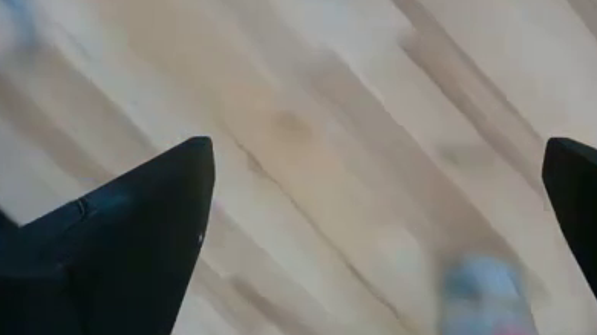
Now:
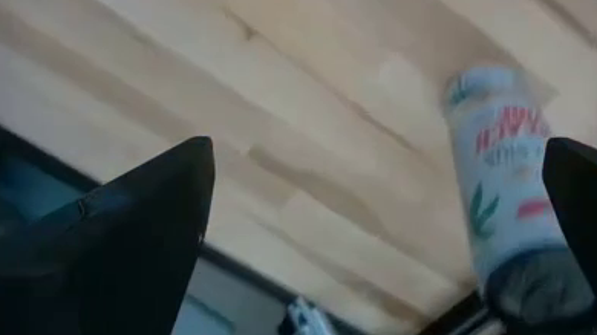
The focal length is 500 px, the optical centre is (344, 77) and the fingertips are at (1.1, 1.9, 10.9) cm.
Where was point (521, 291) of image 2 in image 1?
out of view
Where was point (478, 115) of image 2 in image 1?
[473, 327]
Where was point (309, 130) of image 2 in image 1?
[297, 273]
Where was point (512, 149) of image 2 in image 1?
out of view
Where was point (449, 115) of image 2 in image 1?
[441, 297]
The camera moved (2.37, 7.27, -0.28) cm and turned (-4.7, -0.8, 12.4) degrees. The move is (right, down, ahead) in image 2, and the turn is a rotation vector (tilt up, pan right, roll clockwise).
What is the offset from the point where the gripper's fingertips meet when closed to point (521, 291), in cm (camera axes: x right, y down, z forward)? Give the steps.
Match in image 1: out of view, so can't triangulate
Depth by eye ≈ 19.5 cm
Right of the camera = (x - centre x) × depth / focal length = (521 - 344) × 19.5 / 500 = 6.9 cm
Down from the camera = (y - centre y) × depth / focal length = (291 - 77) × 19.5 / 500 = 8.3 cm
From the fingertips = (right, down, depth) - fingertips = (6.9, 8.3, 19.5) - (1.1, 1.9, 10.9) = (5.8, 6.4, 8.6) cm
If I closed now, would that point be between the fingertips? no
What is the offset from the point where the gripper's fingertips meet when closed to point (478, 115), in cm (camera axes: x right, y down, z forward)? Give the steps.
Match in image 1: (473, 327)
Lens distortion: small
With the camera's turn undone = (473, 327) rotated by (4.7, 0.8, -12.4) degrees = (521, 246)
Disparity in y = 246 - 115 = 131 px
Pixels from centre = 246 - 77 = 169 px
Depth = (focal length × move down - pixels from centre × move ahead) / disparity = (500 × 7.27 - 169 × (-0.28)) / 131 = (3635 - (-47.32)) / 131 = 3682.32 / 131 = 28.1 cm
Right of the camera = (x - centre x) × depth / focal length = (478 - 344) × 28.1 / 500 = 7.5 cm
Down from the camera = (y - centre y) × depth / focal length = (115 - 77) × 28.1 / 500 = 2.1 cm
From the fingertips = (right, down, depth) - fingertips = (7.5, 2.1, 28.1) - (1.1, 1.9, 10.9) = (6.4, 0.2, 17.2) cm
If I closed now, would that point be between the fingertips? no
